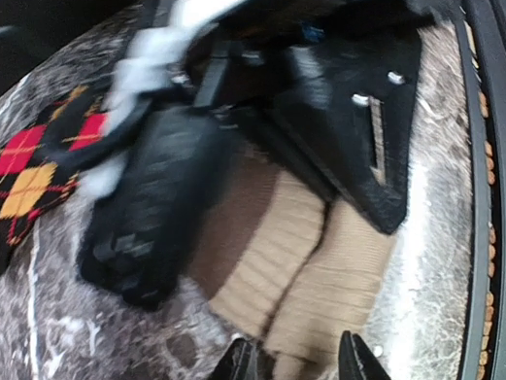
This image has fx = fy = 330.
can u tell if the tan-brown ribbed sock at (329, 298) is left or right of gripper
right
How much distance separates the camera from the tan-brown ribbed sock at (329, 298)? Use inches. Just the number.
5
